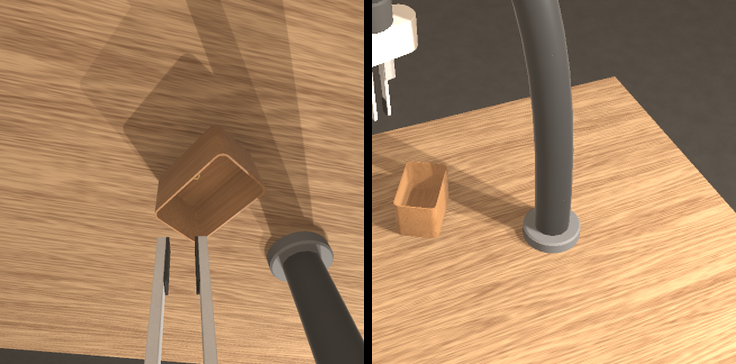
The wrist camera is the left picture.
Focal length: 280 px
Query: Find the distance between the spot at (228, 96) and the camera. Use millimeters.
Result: Roughly 282 mm.
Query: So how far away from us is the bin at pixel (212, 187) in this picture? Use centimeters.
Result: Roughly 34.1 cm.
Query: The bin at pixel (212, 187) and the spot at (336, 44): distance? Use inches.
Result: Roughly 7.5 in.
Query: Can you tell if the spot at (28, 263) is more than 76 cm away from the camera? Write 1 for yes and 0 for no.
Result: 0
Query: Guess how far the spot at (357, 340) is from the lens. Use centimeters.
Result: Roughly 28.0 cm.
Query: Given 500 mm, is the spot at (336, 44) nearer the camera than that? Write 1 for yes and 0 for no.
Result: 1
